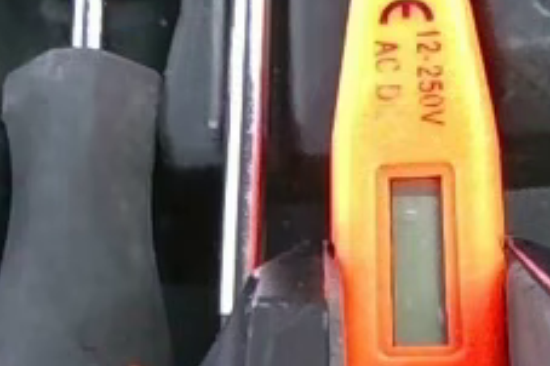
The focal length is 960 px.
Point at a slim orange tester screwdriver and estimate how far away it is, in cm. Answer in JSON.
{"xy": [408, 246], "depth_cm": 9.4}
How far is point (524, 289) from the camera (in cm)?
8.7
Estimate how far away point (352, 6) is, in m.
0.103
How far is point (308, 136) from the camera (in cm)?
11.2
